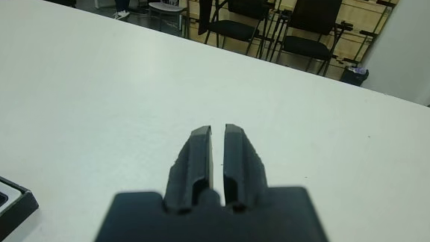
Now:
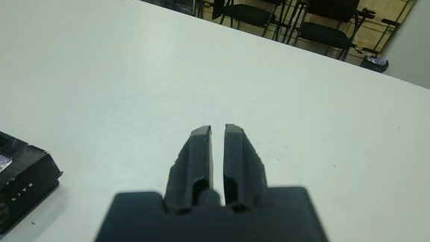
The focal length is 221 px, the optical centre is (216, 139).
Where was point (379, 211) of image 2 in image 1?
[350, 217]
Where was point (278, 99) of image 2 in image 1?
[257, 114]
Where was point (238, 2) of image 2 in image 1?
[223, 18]
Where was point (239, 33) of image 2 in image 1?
[223, 52]
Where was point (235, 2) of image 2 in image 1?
[220, 18]
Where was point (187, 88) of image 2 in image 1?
[168, 106]
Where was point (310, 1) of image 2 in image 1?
[291, 16]
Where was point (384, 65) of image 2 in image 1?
[365, 74]
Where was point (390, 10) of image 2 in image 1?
[367, 22]
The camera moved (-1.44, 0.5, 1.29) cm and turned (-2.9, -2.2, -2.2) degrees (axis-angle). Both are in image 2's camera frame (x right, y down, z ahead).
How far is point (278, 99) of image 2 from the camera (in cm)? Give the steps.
In image 1: (257, 114)
Lens distortion: small
Corrected for the turn = (257, 114) rotated by (2.9, 2.2, 2.2) degrees = (267, 104)
Disparity in x = 267 − 278 = -11 px
Pixels from centre = 267 − 216 = 51 px
Depth = (focal length × move right − pixels from centre × move ahead) ÷ disparity = (221 × (-1.44) − 51 × 1.29) ÷ (-11) = (-318.24 − 65.79) ÷ (-11) = -384.03 ÷ (-11) = 34.9 cm
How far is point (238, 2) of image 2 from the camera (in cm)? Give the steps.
In image 1: (223, 18)
Lens distortion: small
Corrected for the turn = (223, 18) rotated by (2.9, 2.2, 2.2) degrees = (237, 3)
Disparity in x = 237 − 238 = -1 px, too small to triangulate
Depth by eye ≈ 252.3 cm
